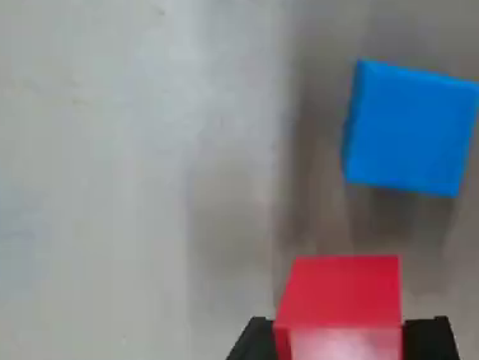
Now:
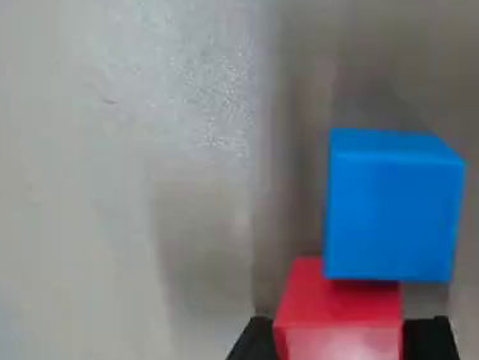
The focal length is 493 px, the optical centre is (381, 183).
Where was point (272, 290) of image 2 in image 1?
[288, 206]
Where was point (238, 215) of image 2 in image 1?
[265, 130]
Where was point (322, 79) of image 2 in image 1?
[356, 11]
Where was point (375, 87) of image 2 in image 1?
[403, 24]
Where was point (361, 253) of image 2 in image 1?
[383, 159]
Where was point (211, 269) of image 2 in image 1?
[234, 179]
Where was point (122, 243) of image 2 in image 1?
[155, 146]
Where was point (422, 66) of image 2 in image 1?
[446, 10]
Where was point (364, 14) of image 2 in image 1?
out of view
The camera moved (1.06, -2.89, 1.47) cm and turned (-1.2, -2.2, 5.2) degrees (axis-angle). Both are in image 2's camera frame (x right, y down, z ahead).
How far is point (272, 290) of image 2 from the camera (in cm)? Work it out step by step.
Match in image 1: (288, 206)
Lens distortion: small
Without the rotation = (288, 206) rotated by (1.2, 2.2, -5.2) degrees = (309, 203)
Parallax in y = 203 - 290 = -87 px
Pixels from centre = 203 - 183 = 20 px
Depth = (focal length · move down - pixels from centre · move ahead) / parallax = (493 · (-2.89) - 20 · 1.47) / (-87) = (-1424.77 - 29.4) / (-87) = -1454.17 / (-87) = 16.7 cm
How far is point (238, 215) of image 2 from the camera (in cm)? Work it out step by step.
Match in image 1: (265, 130)
Lens distortion: small
Without the rotation = (265, 130) rotated by (1.2, 2.2, -5.2) degrees = (280, 130)
Parallax in y = 130 - 215 = -85 px
Pixels from centre = 130 - 183 = -53 px
Depth = (focal length · move down - pixels from centre · move ahead) / parallax = (493 · (-2.89) - (-53) · 1.47) / (-85) = (-1424.77 - (-77.91)) / (-85) = -1346.86 / (-85) = 15.8 cm
